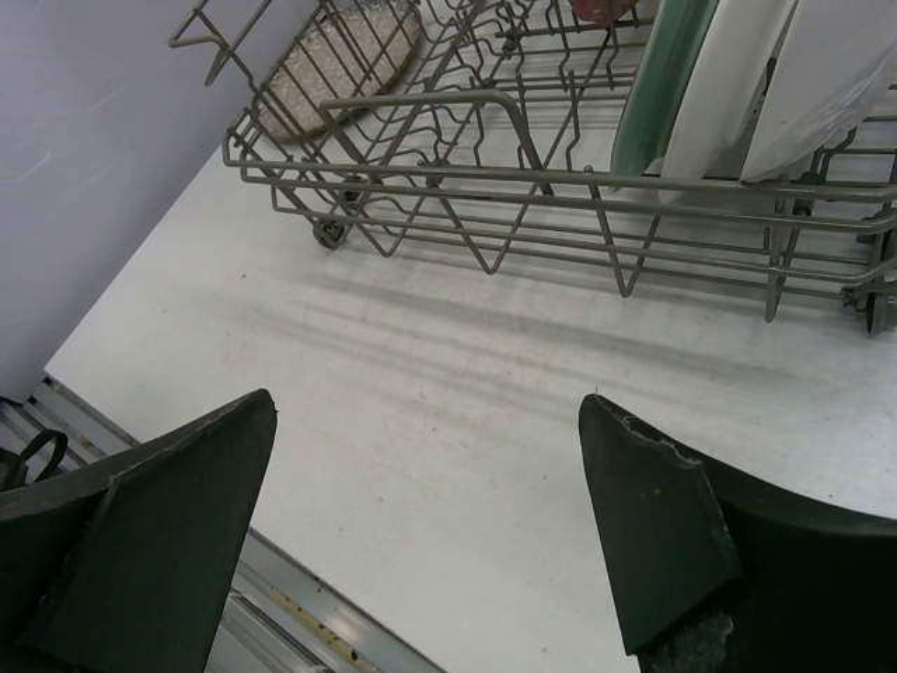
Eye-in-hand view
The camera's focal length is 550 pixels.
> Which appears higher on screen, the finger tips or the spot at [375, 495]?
The finger tips are higher in the picture.
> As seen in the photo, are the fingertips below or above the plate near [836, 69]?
The fingertips appear below the plate near [836, 69] in the photo.
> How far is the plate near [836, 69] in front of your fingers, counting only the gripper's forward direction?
Around 115mm to go.
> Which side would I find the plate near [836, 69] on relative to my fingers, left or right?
Right.
